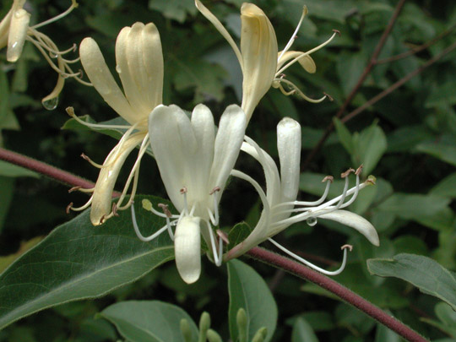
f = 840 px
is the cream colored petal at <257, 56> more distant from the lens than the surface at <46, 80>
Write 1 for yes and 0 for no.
0

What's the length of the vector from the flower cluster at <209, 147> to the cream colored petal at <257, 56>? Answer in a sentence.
I'd say 2.2 cm.

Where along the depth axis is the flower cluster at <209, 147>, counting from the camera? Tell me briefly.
13.8 cm, roughly.

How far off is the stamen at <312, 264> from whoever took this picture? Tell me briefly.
About 15.0 cm from the camera.

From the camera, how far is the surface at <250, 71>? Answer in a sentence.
The camera is 15.2 cm from the surface at <250, 71>.

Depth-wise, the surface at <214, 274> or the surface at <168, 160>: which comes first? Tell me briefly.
Going with the surface at <168, 160>.

